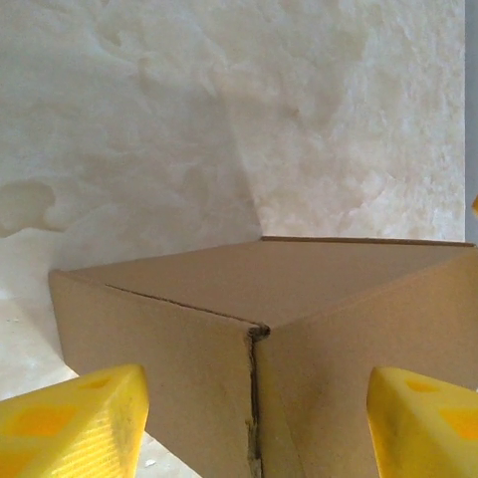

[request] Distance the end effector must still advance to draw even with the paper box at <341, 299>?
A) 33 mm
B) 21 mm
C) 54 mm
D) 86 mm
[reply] A) 33 mm
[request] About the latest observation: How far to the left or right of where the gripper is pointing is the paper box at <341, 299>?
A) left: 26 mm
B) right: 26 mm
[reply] B) right: 26 mm
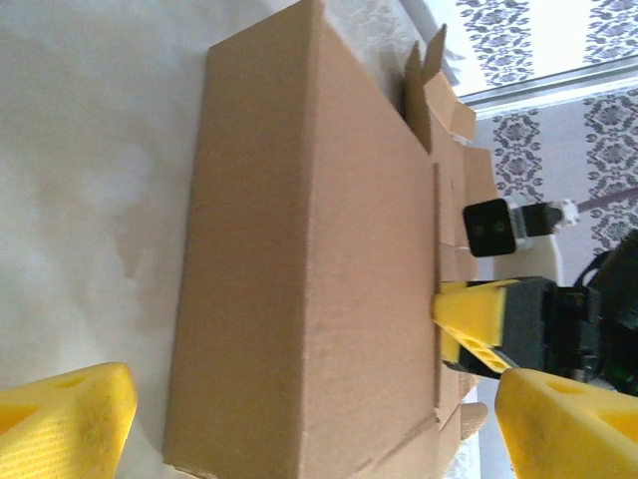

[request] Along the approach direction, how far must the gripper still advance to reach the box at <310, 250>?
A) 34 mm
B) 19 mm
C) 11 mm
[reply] A) 34 mm
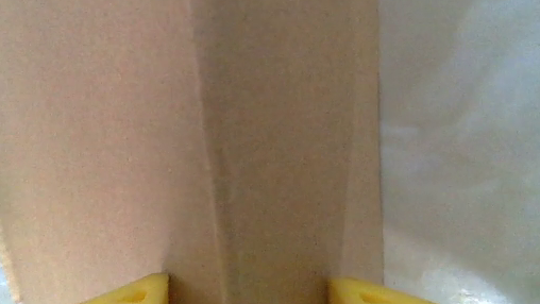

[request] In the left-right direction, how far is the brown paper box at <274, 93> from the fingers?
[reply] right: 3 mm
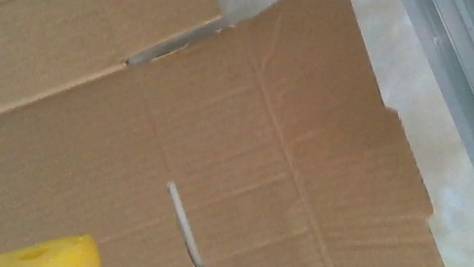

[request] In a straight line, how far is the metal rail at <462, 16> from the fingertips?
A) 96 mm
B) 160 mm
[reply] B) 160 mm
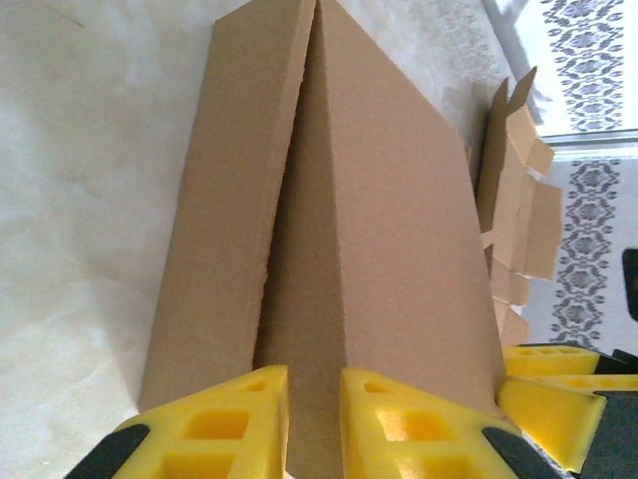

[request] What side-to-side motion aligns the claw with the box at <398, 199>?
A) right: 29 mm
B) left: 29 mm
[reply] A) right: 29 mm
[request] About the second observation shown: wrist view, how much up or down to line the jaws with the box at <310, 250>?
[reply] up: 19 mm
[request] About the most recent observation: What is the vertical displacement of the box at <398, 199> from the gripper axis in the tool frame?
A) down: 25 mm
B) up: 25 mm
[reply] B) up: 25 mm
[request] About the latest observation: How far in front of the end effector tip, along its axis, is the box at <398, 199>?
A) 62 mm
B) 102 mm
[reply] A) 62 mm
